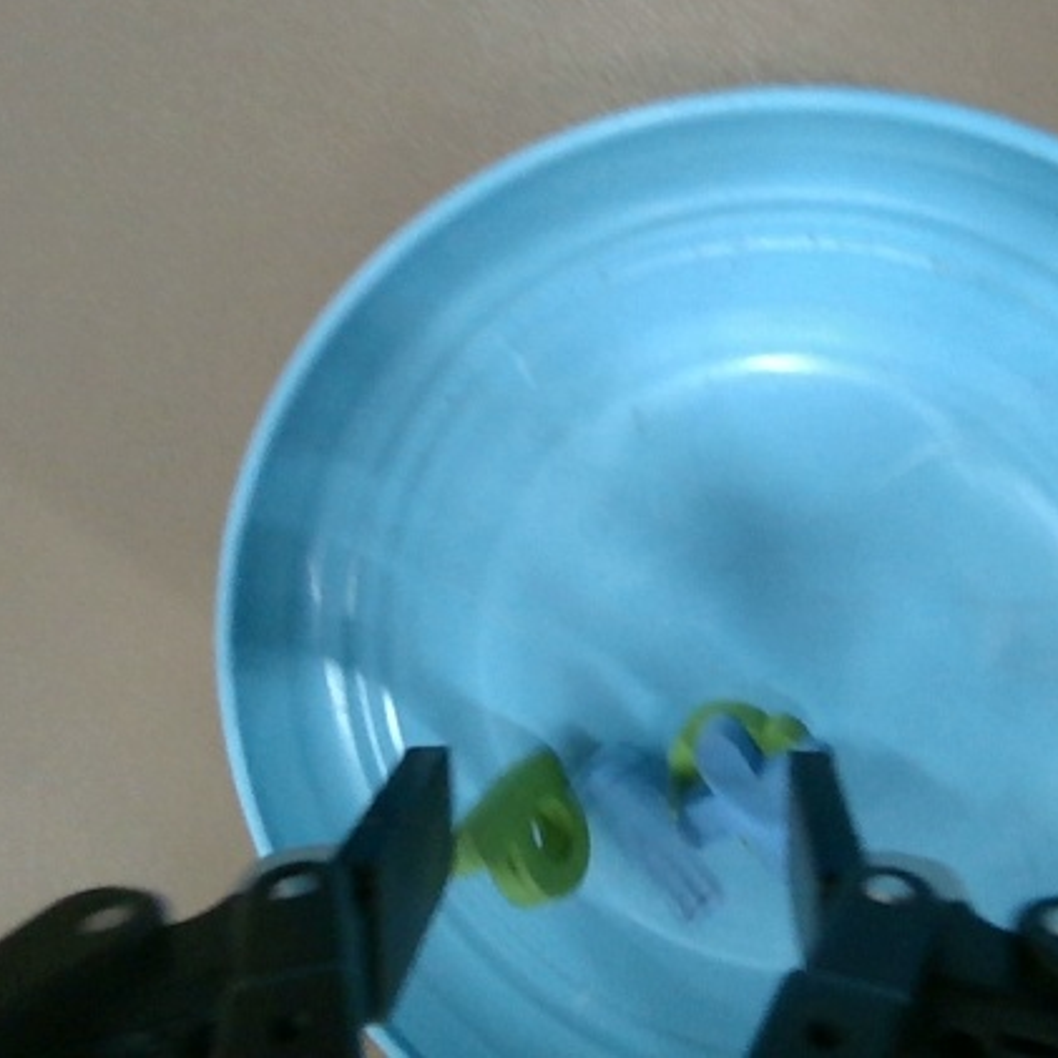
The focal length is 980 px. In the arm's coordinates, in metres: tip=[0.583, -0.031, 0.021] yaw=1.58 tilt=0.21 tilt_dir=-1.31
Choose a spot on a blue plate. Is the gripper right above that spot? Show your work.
Blue plate: at (870, 408)
Spot straight below the gripper: (638, 789)
Offset right in the picture ≈ 0.042 m
Offset up in the picture ≈ 0.071 m
Picture right, in the arm's axes = (cos(yaw), sin(yaw)) = (cos(1.58), sin(1.58)) = (-0.009, 1.000)
Picture up, in the arm's axes = (-sin(yaw), cos(yaw)) = (-1.000, -0.009)
Move = offset right × picture right + offset up × picture up = 0.042 × (-0.009, 1.000) + 0.071 × (-1.000, -0.009) = (-0.071, 0.041) m
Goal = tip + move = (0.583, -0.031) + (-0.071, 0.041) = (0.512, 0.010) m
Length of the move = √((-0.071)² + 0.041²) = 0.082 m
Lined up (within 0.02 m)? 0.082 ≥ 0.02, so no
